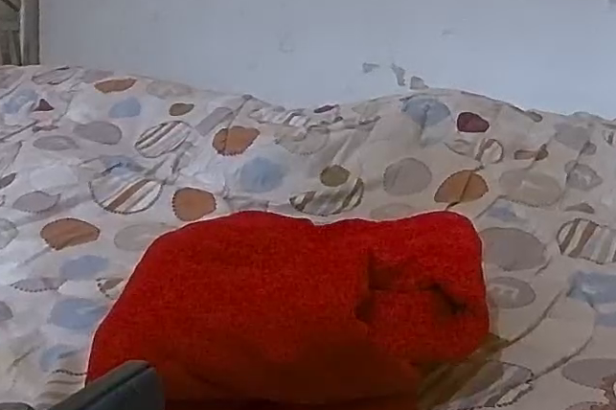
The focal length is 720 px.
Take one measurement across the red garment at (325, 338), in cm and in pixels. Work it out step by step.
Actual span ≈ 22.3 cm
Edges: (93, 337), (488, 339)
Span in pixels = √((488 - 93)² + (339 - 337)²) = 395 px
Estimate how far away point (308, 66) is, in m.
1.78
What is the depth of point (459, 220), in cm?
51.9
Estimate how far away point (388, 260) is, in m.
0.43
